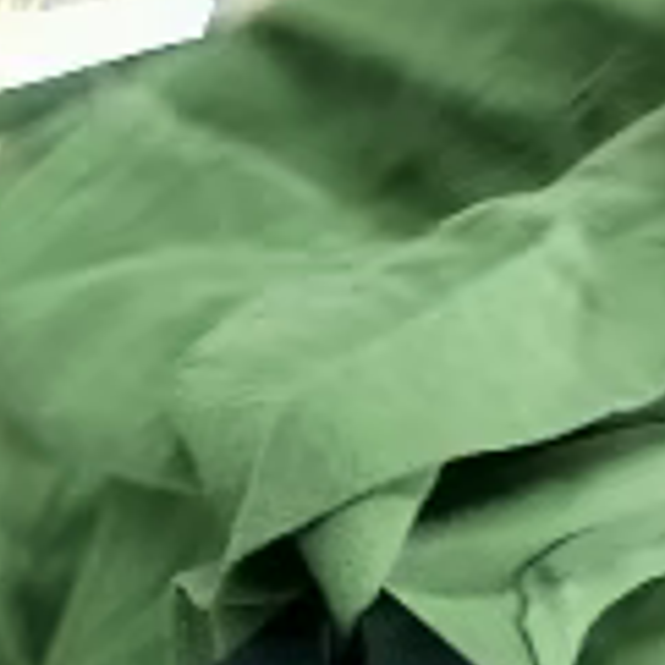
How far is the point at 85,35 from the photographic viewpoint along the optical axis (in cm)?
51.2

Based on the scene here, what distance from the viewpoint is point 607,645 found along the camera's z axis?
48.9 centimetres

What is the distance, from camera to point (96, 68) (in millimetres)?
508

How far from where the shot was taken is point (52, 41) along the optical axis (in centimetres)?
50.7

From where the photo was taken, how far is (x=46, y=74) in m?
0.50
